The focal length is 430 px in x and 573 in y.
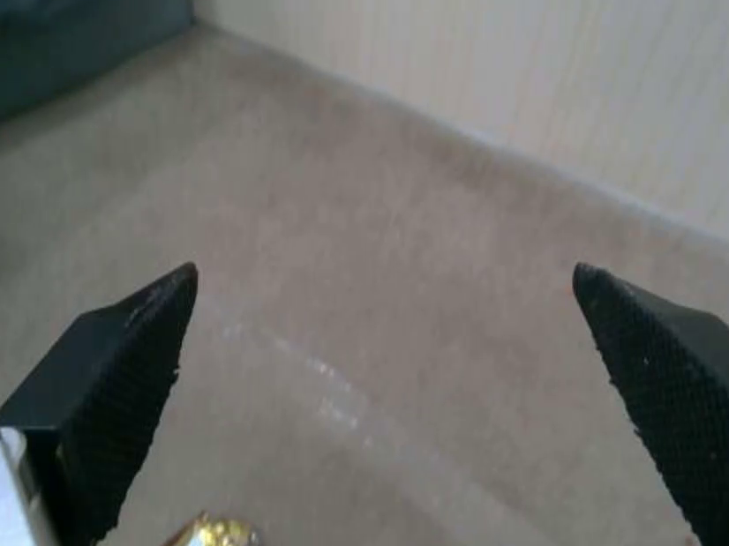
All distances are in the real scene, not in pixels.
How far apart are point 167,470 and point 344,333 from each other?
7.79 inches

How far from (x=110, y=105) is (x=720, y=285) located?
906mm

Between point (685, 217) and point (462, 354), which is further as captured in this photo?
point (685, 217)

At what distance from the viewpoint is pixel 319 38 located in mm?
782

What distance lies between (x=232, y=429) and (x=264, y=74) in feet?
1.817

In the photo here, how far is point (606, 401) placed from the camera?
44.8 cm

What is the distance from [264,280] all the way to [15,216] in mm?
330

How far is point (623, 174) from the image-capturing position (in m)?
0.636

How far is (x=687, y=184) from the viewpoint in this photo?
603 mm

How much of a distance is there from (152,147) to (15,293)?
24.7 centimetres

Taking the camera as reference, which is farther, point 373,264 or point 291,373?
point 373,264

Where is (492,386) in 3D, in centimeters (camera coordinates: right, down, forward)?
(13.1, 8.8, 44.7)

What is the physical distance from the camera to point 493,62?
0.655 m

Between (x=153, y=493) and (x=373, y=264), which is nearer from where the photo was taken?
(x=153, y=493)

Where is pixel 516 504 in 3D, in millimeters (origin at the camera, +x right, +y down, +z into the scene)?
(132, 151, 379)

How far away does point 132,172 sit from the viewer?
59.9 centimetres

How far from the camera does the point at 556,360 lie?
47.4 cm

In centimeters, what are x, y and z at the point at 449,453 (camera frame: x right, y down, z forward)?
(7.8, 12.5, 40.0)

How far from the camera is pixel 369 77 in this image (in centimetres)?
76.8

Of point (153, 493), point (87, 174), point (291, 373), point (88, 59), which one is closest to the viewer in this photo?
point (153, 493)

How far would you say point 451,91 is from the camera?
0.707 metres

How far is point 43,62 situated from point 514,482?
30.27 inches

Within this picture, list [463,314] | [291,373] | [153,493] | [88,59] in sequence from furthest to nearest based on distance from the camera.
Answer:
[88,59], [463,314], [291,373], [153,493]
